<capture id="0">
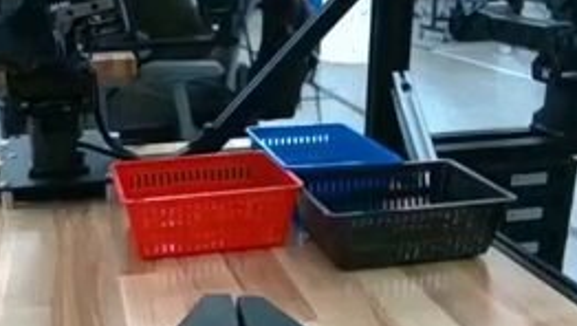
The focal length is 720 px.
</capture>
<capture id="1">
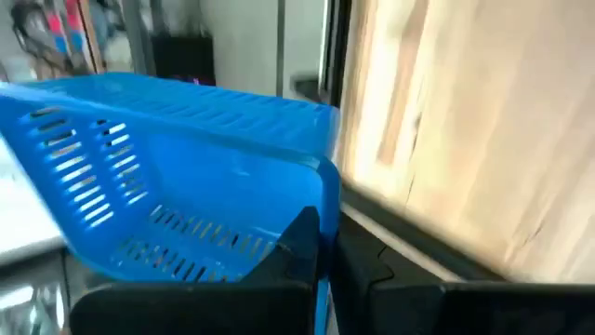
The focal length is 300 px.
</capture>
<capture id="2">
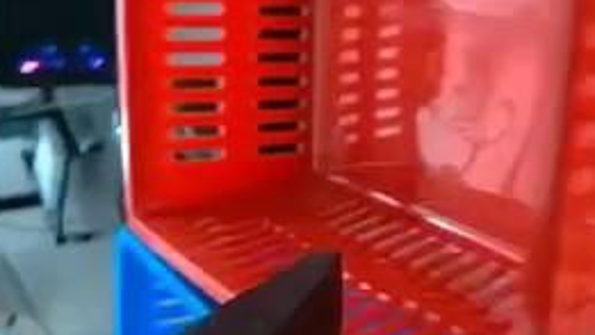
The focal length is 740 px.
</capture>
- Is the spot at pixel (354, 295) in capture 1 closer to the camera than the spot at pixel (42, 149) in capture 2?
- yes
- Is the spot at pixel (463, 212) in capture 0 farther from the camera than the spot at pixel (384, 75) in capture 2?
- yes
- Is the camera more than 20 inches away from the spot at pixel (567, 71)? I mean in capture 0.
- yes
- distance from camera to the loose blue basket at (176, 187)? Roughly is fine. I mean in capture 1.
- approx. 8 inches
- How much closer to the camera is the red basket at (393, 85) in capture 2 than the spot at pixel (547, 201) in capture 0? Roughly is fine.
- 27 inches
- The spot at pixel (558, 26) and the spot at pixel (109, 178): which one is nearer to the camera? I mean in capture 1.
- the spot at pixel (109, 178)
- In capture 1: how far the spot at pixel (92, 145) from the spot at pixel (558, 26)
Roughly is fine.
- approx. 12 inches
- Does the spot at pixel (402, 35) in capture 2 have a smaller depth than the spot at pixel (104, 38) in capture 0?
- yes
